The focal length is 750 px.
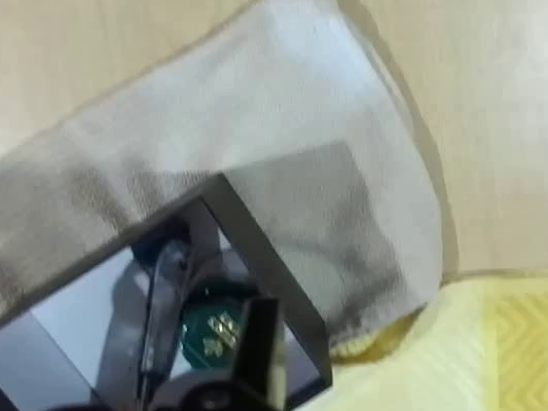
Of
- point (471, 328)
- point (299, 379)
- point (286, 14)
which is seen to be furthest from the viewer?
point (471, 328)

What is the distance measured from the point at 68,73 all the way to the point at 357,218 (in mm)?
196

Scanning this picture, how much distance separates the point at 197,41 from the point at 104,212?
0.120 metres

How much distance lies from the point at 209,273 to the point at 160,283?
0.033 metres

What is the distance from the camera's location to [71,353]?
1.632 feet

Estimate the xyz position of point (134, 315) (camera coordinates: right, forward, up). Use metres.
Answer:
(-0.089, 0.491, -0.071)

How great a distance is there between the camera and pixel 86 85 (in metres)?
0.477

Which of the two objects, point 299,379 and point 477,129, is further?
point 477,129

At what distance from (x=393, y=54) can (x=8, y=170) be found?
9.72 inches

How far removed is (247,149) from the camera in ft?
1.551

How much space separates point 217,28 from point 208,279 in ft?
0.497

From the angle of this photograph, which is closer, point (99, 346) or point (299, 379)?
point (299, 379)

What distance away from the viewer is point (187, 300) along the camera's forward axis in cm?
41.2

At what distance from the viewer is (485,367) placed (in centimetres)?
48.5

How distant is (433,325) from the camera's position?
48.4 centimetres

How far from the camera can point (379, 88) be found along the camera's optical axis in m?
0.453

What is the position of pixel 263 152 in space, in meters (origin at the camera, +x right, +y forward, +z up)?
(-0.006, 0.473, 0.032)

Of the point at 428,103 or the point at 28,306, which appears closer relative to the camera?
the point at 28,306

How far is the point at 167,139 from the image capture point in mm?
474

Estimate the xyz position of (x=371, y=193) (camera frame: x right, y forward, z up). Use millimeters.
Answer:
(61, 467, 7)

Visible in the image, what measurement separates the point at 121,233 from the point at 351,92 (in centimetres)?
16.8

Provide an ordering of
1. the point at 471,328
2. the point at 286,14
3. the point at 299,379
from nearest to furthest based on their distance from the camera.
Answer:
the point at 299,379, the point at 286,14, the point at 471,328

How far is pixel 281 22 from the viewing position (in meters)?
0.451
